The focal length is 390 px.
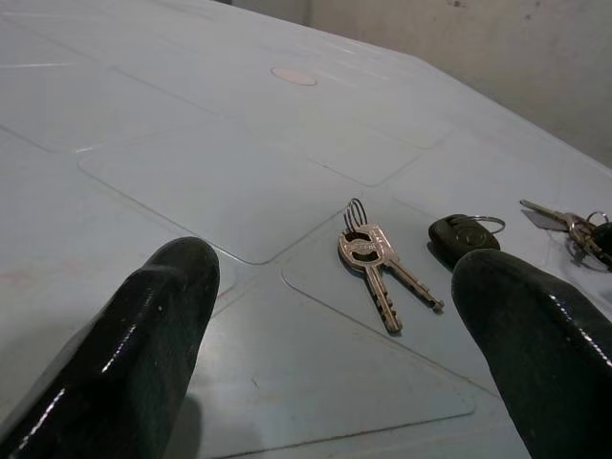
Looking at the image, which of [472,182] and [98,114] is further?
[472,182]

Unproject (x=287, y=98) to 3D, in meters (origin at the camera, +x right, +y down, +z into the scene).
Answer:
(-0.020, -0.119, 0.353)

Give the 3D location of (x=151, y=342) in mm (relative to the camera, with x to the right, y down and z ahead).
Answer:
(-26, 18, 63)

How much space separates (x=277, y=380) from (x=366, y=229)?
104 mm

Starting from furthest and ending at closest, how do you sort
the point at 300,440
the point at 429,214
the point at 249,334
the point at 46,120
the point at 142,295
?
the point at 429,214 → the point at 46,120 → the point at 249,334 → the point at 300,440 → the point at 142,295

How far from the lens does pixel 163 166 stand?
20.5 centimetres

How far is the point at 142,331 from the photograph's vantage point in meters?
0.062

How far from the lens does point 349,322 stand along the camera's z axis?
0.511 ft

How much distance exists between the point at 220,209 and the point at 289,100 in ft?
0.635

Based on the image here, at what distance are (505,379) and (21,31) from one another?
0.391 m

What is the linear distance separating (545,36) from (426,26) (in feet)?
0.841

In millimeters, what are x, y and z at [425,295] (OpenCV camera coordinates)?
(53, 31, 178)

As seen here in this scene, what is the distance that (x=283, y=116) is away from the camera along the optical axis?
1.032 ft

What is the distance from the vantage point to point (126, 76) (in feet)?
0.940

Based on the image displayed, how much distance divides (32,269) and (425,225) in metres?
0.199

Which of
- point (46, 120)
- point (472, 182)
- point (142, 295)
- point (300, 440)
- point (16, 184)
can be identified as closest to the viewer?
point (142, 295)

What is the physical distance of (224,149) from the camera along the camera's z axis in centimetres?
24.0

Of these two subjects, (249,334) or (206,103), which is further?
(206,103)

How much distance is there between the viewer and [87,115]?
0.739 ft

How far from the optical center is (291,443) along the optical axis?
11.1 centimetres

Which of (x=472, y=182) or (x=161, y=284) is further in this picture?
(x=472, y=182)

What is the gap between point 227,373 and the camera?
12.2 centimetres

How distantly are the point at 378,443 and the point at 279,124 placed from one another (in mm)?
235
